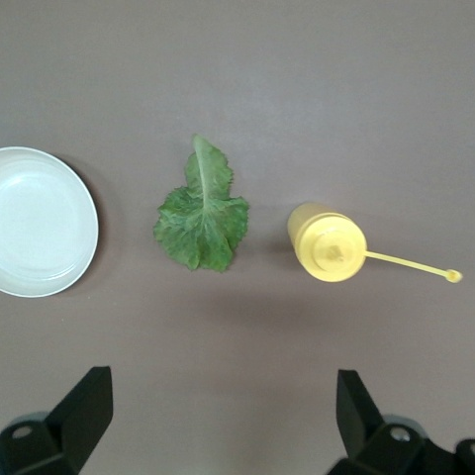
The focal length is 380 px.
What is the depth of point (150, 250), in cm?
52.4
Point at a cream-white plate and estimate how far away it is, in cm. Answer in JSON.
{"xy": [24, 223], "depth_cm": 51.4}
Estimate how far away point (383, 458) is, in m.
0.10
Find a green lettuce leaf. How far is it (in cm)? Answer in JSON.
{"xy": [202, 219], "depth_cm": 49.5}
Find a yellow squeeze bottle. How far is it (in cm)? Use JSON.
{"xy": [328, 245], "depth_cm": 34.3}
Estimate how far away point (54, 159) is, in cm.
48.2
